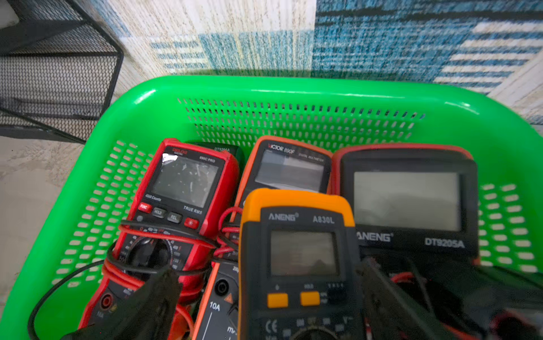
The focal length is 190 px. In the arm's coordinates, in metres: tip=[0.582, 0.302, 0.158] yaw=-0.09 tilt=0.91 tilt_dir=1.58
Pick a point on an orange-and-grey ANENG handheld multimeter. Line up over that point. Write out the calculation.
Orange-and-grey ANENG handheld multimeter: at (302, 253)
Where the gripper would land: (269, 277)
Gap right in the picture ≈ 0.017 m
Gap up in the picture ≈ 0.011 m
Picture right, in the arm's axes = (cos(yaw), sin(yaw)) = (cos(-0.09), sin(-0.09)) = (0.996, -0.090)
Picture up, in the arm's axes = (-sin(yaw), cos(yaw)) = (0.090, 0.996)
Move = gap right × picture right + gap up × picture up = 0.017 × (0.996, -0.090) + 0.011 × (0.090, 0.996) = (0.018, 0.009) m
New position = tip + move = (0.582, 0.302) + (0.018, 0.009) = (0.600, 0.311) m
Distance to move = √(0.018² + 0.009²) = 0.02012 m
Lined up before moving (within 0.02 m)? 0.02012 ≥ 0.02, so no
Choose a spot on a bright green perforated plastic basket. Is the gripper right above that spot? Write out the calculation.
Bright green perforated plastic basket: at (293, 87)
Where the gripper would land: (269, 277)
Gap right in the picture ≈ 0.018 m
Gap up in the picture ≈ 0.144 m
Picture right, in the arm's axes = (cos(yaw), sin(yaw)) = (cos(-0.09), sin(-0.09)) = (0.996, -0.090)
Picture up, in the arm's axes = (-sin(yaw), cos(yaw)) = (0.090, 0.996)
Move = gap right × picture right + gap up × picture up = 0.018 × (0.996, -0.090) + 0.144 × (0.090, 0.996) = (0.031, 0.142) m
New position = tip + move = (0.582, 0.302) + (0.031, 0.142) = (0.613, 0.444) m
Distance to move = √(0.031² + 0.142²) = 0.145 m
Lined up (within 0.02 m)? 0.145 ≥ 0.02, so no
